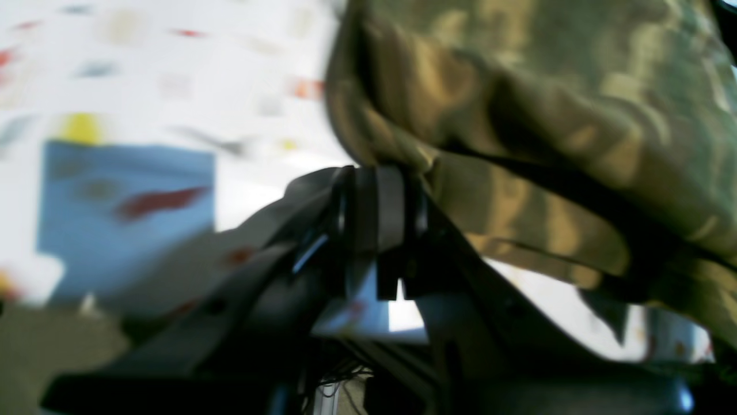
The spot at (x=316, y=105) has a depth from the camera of 13.7 centimeters.
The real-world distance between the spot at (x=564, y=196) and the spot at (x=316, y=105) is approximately 12.8 centimeters.
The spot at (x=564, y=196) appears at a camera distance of 15.7 centimeters.
